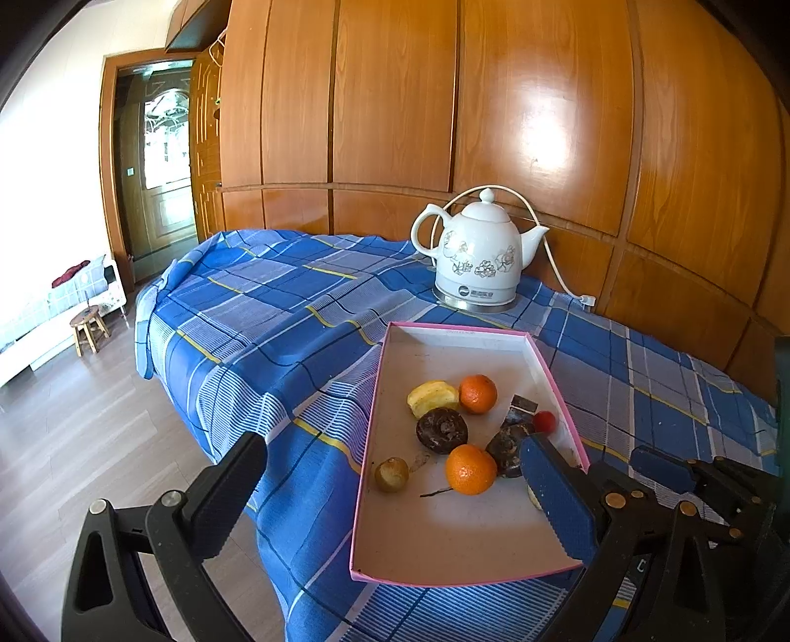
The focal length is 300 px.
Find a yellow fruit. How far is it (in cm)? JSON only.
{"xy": [432, 395], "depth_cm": 28.4}
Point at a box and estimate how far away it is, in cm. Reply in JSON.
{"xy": [451, 538], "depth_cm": 18.8}
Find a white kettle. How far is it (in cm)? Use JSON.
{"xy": [481, 255], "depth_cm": 43.8}
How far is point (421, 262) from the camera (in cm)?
64.4
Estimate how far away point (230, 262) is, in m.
0.685
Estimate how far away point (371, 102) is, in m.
0.594
